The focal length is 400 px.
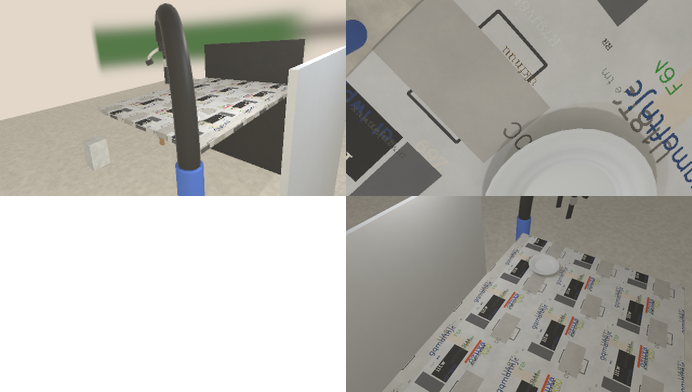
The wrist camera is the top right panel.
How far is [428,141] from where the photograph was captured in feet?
1.044

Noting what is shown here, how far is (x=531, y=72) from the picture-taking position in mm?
313

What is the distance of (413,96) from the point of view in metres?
0.307

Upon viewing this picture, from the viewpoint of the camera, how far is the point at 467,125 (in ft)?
1.044

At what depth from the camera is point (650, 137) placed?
339mm

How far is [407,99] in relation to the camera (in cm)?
30.8

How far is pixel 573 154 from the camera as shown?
0.325m
